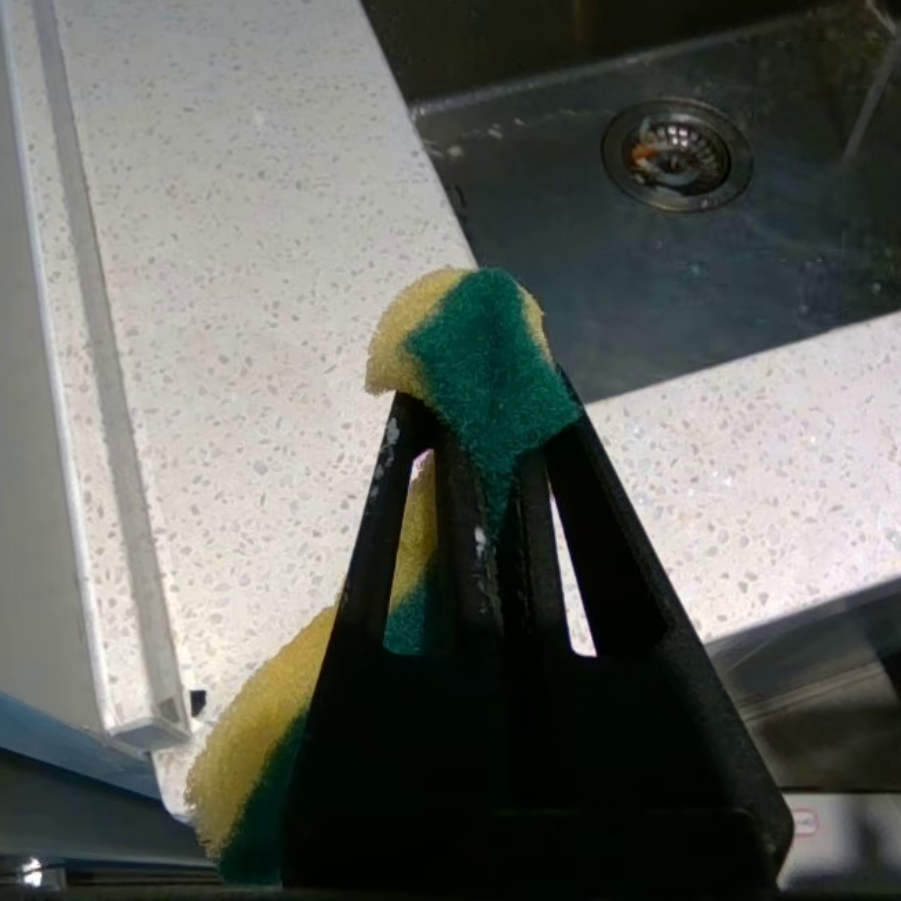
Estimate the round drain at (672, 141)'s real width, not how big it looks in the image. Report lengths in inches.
4.5
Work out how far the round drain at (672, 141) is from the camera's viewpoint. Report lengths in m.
0.687
